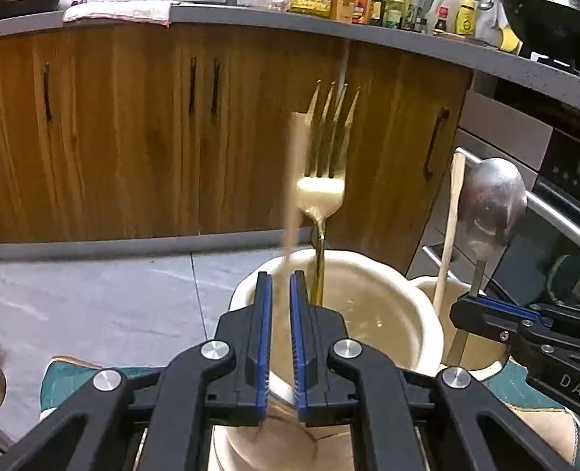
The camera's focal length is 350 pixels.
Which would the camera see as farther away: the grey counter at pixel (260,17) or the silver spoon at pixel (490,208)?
The grey counter is farther.

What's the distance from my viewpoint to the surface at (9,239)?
I'd estimate 86.2 cm.

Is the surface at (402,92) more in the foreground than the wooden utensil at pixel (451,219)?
No.

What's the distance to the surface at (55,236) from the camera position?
The camera is 91.9 cm from the surface at (55,236).

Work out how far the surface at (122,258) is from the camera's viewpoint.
It's 106.2 cm away.

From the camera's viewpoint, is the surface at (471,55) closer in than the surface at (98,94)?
Yes.

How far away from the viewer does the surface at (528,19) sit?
I'd estimate 50.7 cm.

